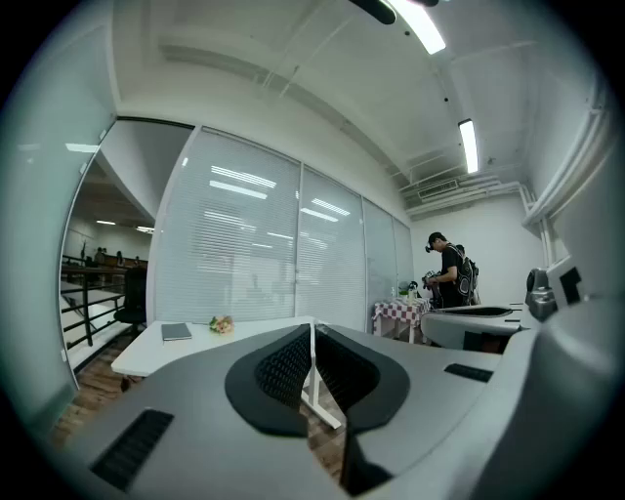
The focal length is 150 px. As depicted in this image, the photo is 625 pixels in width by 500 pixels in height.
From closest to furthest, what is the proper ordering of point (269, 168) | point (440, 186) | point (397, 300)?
1. point (269, 168)
2. point (397, 300)
3. point (440, 186)

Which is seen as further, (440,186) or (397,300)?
(440,186)

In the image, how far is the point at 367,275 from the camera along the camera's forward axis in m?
1.991

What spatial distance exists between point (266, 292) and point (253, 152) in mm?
1325

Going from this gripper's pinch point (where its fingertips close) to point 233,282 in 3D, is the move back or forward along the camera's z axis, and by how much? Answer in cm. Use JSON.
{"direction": "forward", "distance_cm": 89.6}

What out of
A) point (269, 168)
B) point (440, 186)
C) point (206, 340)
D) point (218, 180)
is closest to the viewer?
point (206, 340)

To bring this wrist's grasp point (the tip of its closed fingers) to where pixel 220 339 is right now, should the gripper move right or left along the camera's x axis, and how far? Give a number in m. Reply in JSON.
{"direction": "left", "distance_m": 0.490}

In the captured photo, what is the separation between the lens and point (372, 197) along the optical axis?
7.911 ft

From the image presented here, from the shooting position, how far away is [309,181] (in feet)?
5.256

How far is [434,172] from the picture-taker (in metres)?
2.661

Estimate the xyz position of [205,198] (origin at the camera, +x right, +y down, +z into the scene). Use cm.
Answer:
(-81.0, -40.0, 94.9)

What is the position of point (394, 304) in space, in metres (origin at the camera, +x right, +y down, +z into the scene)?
(1.132, 0.734, 1.794)

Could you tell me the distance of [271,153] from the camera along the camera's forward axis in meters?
1.360

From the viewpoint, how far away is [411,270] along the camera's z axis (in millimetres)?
3139

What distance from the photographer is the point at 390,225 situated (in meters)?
2.699

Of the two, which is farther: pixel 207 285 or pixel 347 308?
pixel 347 308

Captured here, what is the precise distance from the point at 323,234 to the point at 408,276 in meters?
2.610

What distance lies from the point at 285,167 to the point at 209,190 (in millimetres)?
817

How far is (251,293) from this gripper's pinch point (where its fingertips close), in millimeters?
1106

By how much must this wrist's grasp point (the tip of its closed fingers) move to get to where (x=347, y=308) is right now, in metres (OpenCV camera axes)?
(0.419, 0.634, 1.552)

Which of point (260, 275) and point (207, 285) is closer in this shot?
point (207, 285)

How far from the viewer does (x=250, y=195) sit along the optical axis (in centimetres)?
117.5

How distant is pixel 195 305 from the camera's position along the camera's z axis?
2.677 feet

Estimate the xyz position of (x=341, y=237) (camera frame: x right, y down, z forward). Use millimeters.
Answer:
(366, -159, 1768)

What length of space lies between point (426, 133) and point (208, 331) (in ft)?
12.848

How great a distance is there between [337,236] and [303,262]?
0.586m

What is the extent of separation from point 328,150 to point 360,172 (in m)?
0.754
